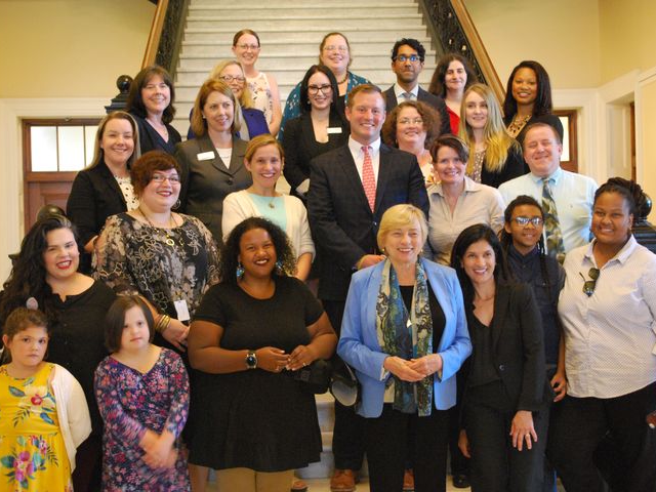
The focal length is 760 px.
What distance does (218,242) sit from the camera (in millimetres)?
3692

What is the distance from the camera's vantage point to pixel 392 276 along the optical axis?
122 inches

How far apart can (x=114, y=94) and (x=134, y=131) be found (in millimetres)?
5214

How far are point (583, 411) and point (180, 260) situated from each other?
1.79 m

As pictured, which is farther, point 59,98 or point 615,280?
point 59,98

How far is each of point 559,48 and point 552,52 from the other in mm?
81

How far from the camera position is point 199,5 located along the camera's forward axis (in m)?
8.36

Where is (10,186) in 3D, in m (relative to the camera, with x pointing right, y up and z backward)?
(-3.50, 0.66, -8.35)

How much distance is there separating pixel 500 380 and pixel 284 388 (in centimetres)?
86

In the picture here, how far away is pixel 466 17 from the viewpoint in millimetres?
6631

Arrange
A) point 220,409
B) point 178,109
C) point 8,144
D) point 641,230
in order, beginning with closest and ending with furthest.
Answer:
point 220,409
point 641,230
point 178,109
point 8,144

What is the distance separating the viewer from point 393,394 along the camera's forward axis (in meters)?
3.01

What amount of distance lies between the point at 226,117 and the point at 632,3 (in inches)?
226

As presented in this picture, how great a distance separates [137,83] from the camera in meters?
4.11

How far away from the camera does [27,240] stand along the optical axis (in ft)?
9.80

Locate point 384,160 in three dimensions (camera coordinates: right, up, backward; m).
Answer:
(0.27, 0.41, -3.62)

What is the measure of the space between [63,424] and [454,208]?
1.96 metres

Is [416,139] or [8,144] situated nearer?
[416,139]

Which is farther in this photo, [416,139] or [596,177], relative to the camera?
[596,177]

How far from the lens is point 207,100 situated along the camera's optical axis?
3.88m

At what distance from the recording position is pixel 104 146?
356 cm

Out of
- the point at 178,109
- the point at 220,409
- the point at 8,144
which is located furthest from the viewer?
the point at 8,144

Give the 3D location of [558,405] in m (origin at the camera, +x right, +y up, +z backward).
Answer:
(0.98, -0.68, -3.25)
